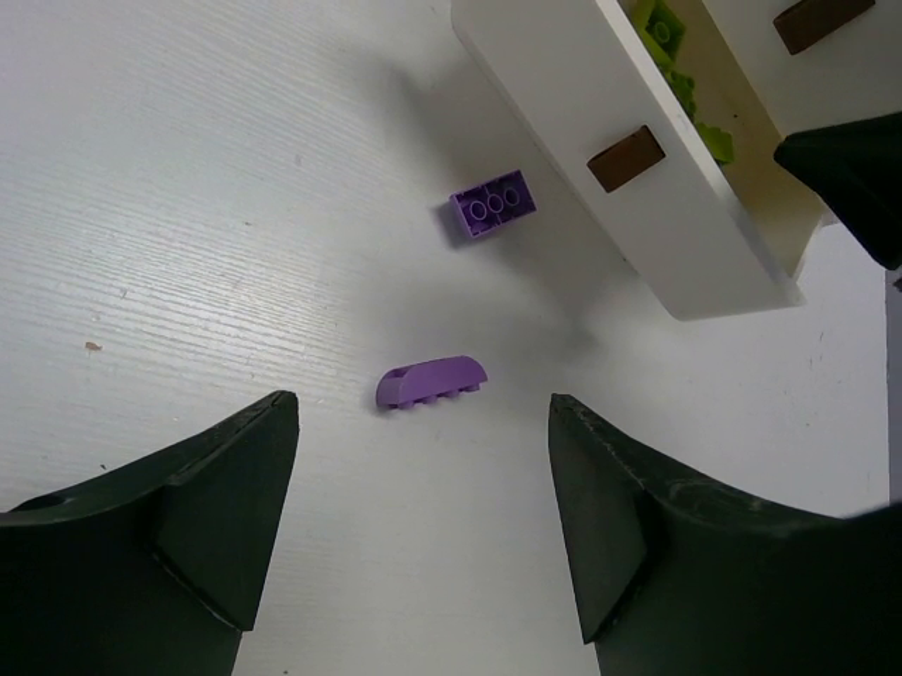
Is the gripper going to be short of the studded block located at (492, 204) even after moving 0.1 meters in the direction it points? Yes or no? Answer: Yes.
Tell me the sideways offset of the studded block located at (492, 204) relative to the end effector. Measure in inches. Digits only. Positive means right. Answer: 1.6
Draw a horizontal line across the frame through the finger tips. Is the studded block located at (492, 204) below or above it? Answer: Above.
